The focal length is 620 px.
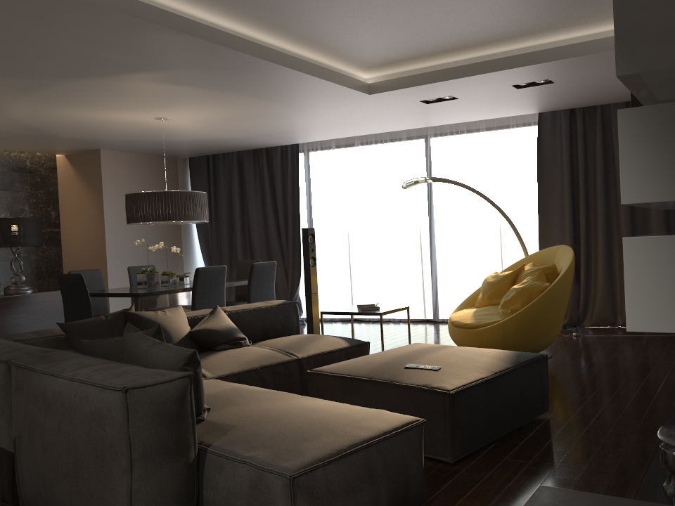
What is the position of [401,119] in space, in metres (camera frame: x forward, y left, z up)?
(7.06, -0.73, 1.53)

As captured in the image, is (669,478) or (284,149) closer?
(669,478)

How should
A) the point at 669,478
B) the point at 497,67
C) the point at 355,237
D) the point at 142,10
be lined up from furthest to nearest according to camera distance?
the point at 355,237
the point at 497,67
the point at 142,10
the point at 669,478

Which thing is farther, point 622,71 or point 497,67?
point 497,67

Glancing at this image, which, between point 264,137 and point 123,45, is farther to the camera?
point 264,137

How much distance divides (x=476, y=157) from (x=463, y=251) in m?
1.22

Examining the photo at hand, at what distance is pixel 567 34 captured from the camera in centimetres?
472

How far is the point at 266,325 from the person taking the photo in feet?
16.1

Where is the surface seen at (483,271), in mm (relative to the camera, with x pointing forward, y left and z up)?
(7783, -1868, -240)

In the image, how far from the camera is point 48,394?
260 centimetres

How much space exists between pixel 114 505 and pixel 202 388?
589 mm

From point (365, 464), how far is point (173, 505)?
0.69 meters

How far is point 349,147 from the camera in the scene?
8662mm

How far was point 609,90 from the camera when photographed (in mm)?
5819

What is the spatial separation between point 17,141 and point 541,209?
245 inches

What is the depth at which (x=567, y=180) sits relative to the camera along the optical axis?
679 centimetres

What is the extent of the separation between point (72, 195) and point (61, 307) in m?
1.59

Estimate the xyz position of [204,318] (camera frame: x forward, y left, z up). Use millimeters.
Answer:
(4462, 916, -459)

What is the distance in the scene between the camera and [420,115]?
269 inches

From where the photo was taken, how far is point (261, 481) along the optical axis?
7.04 feet

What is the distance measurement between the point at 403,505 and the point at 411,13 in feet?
10.6

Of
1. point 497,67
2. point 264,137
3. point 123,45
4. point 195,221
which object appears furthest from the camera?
point 264,137

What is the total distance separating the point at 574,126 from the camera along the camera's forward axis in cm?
684
